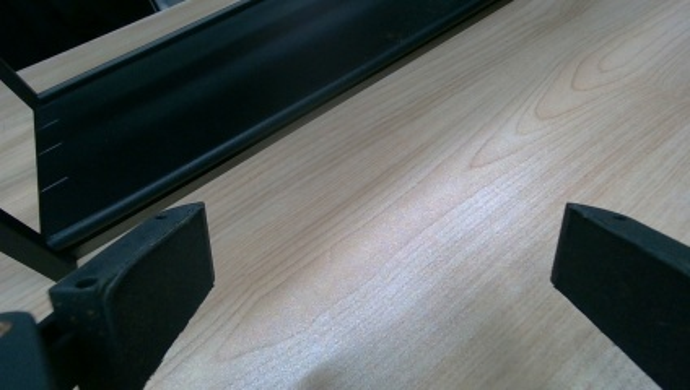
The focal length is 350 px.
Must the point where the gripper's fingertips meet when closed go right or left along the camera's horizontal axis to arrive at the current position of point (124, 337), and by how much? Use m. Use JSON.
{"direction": "left", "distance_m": 0.049}

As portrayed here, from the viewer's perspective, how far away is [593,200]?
0.15 metres

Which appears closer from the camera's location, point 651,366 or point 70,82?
point 651,366

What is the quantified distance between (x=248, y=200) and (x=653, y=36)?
0.897 ft

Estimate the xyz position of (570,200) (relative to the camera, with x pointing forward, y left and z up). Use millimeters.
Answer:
(153, -98, -2)

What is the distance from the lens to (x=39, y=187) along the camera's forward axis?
0.21 metres

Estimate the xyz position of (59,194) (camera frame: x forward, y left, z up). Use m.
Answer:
(0.204, 0.166, 0.001)

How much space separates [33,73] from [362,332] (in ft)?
1.64

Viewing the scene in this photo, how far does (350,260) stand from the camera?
154mm

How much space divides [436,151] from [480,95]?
2.31 inches

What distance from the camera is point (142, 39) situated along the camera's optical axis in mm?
415

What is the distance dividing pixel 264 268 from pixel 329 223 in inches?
1.45

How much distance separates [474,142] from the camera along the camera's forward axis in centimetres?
19.0

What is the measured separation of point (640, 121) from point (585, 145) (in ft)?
0.11

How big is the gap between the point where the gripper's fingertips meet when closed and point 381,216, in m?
0.05

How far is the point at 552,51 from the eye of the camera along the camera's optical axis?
0.778 feet

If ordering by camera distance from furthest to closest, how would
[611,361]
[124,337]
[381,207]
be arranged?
1. [381,207]
2. [611,361]
3. [124,337]

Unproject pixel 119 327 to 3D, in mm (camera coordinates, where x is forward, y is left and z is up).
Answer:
(62, 40, -23)

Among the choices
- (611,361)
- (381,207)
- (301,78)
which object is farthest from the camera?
(301,78)

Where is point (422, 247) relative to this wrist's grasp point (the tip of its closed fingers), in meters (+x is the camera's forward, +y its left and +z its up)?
(0.038, -0.023, -0.015)

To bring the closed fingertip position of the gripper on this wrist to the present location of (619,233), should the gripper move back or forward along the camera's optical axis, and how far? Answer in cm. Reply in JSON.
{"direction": "back", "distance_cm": 4.4}

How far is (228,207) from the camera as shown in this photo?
193 mm

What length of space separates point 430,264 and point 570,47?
0.640ft

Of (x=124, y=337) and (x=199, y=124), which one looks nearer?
(x=124, y=337)

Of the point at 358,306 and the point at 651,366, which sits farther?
the point at 358,306

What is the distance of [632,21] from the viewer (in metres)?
0.24

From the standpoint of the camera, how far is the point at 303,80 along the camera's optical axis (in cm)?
24.3
